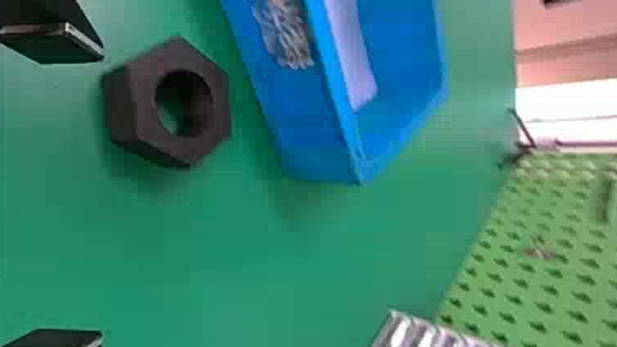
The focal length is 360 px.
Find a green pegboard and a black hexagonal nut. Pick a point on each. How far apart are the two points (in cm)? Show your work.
Green pegboard: pixel (534, 298), depth ≈ 70.6 cm
Black hexagonal nut: pixel (198, 90), depth ≈ 28.7 cm
Difference across the image ≈ 65.3 cm
Depth difference = 70.6 - 28.7 = 41.9 cm
Straight-line distance = √(difference across the image² + depth difference²) = √(65.3² + 41.9²) = 77.6 cm
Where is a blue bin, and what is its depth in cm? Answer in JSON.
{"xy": [341, 139], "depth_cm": 33.2}
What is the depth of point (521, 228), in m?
0.871
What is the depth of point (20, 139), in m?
0.235
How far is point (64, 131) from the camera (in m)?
0.252
